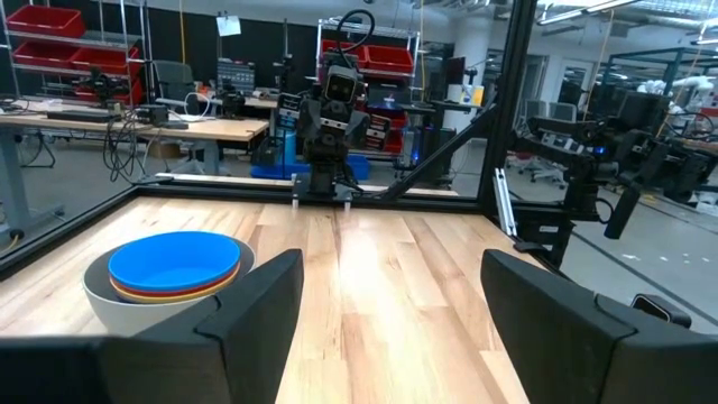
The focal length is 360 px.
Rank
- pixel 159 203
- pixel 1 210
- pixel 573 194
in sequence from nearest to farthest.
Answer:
1. pixel 159 203
2. pixel 573 194
3. pixel 1 210

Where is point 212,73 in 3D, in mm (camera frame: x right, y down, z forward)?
(-1778, -1574, 4295)

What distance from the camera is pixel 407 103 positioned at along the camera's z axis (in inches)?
197.46

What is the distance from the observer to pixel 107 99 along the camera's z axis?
10.178ft

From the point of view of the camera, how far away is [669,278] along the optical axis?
2755mm

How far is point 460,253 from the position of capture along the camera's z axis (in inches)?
24.64

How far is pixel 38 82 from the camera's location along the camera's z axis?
12.008 feet

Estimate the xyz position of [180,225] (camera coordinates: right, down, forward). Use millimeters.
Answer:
(-318, 33, 631)

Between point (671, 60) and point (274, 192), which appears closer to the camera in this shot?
point (274, 192)

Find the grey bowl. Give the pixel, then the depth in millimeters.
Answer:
(128, 318), 316 millimeters

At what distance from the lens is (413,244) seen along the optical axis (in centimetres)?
64.4

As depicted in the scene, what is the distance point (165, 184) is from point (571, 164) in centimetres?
94.7

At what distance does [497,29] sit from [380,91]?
1.728m

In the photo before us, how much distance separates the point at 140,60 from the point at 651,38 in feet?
20.256

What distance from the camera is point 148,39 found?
405.2 cm

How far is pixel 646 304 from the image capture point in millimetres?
418

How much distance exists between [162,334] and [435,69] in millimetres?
5256

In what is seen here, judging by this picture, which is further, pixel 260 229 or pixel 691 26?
pixel 691 26
